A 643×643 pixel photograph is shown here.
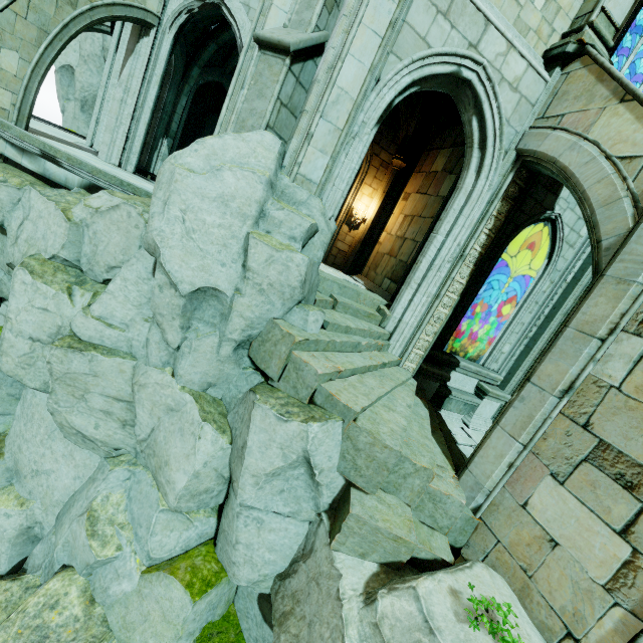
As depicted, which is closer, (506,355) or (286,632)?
(286,632)

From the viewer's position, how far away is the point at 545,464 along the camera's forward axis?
450 cm

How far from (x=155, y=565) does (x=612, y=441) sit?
7.81 meters

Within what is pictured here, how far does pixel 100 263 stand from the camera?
6.77m

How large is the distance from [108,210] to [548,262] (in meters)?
10.9

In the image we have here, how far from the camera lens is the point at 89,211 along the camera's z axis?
262 inches

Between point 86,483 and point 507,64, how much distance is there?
11957mm

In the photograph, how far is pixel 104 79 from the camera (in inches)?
486

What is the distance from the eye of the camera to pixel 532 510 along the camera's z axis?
4453mm

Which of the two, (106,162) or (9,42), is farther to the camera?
(106,162)

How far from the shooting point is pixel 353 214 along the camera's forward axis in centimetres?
1226

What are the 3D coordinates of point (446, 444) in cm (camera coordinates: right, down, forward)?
(270, 266, 695)

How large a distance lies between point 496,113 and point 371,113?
2707 millimetres

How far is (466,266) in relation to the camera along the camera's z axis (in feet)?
24.2

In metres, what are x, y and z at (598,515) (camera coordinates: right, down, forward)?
(3.32, 2.33, 3.86)

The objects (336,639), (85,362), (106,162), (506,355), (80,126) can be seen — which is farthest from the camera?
(80,126)

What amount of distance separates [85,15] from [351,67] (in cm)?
818

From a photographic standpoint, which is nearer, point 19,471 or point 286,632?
point 286,632

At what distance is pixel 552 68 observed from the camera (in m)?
6.49

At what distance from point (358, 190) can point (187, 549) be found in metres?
11.6

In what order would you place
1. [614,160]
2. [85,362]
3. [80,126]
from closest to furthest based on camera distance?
[614,160] < [85,362] < [80,126]

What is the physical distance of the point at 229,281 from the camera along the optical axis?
5.09 m

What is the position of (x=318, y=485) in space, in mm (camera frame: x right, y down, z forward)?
(-38, 2479, 4852)
